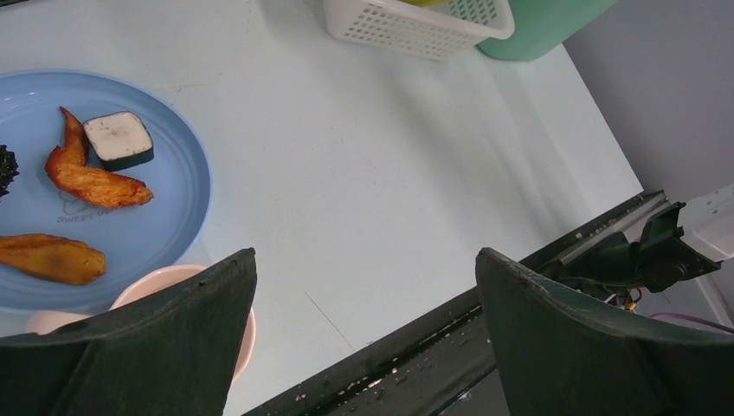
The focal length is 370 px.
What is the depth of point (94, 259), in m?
0.282
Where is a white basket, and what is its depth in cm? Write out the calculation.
Location: (432, 32)
Endpoints: (328, 30), (513, 30)
Span in the image = 513 − 328 = 185 px
True span ≈ 24.2 cm
Depth = focal length × true span / span in the image = 370 × 24.2 / 185 = 48.4 cm
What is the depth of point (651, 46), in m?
0.679
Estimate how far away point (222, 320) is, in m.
0.113
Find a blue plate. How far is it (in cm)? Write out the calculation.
Location: (144, 236)
Endpoints: (105, 77), (105, 305)
Span in the image = 305 − 77 = 228 px
True span ≈ 19.3 cm
Depth = focal length × true span / span in the image = 370 × 19.3 / 228 = 31.3 cm
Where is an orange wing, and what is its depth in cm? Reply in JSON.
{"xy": [108, 190], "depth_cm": 29.0}
